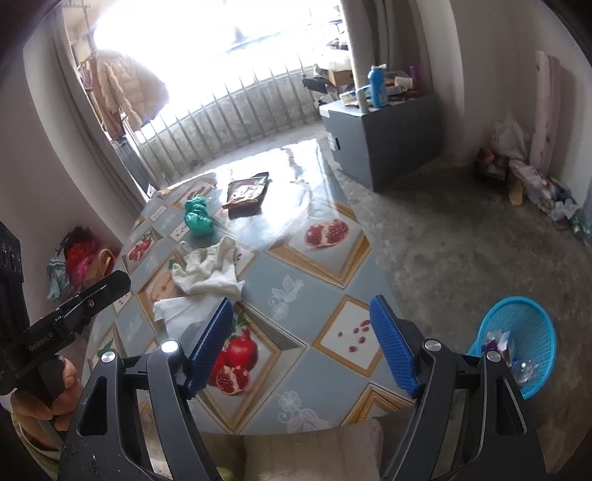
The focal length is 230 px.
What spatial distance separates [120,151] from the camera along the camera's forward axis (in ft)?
3.761

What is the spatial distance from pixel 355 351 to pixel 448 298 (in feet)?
1.898

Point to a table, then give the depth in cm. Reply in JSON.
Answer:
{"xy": [296, 296], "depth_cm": 25.2}

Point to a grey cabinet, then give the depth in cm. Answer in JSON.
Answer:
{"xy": [384, 130], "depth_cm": 82.1}

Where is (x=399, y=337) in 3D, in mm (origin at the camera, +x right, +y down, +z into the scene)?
(39, 37, 80)

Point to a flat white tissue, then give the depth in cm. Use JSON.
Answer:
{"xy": [174, 315], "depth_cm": 27.9}

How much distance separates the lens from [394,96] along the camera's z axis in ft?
2.664

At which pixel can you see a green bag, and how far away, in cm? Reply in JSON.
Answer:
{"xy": [198, 218], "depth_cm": 34.7}

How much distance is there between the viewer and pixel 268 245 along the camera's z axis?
320 millimetres

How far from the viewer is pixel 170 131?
5.761 ft

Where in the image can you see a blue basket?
(517, 344)

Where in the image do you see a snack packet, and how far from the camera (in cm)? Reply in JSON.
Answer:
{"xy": [246, 192], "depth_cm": 41.5}

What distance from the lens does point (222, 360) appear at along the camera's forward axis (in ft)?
0.724

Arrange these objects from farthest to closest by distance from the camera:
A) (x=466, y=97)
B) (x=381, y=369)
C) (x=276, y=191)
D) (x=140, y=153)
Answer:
(x=140, y=153), (x=466, y=97), (x=276, y=191), (x=381, y=369)

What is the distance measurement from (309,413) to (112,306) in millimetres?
448

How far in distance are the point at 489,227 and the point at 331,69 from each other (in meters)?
1.240

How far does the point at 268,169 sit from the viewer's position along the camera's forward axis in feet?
1.565

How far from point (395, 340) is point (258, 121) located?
7.252 ft

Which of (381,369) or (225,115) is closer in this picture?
(381,369)

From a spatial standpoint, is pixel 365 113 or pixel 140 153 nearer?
pixel 365 113

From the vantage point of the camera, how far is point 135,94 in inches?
42.48

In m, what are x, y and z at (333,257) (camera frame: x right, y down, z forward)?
(0.037, 0.016, 0.273)

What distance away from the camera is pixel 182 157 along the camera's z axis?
1.970 m
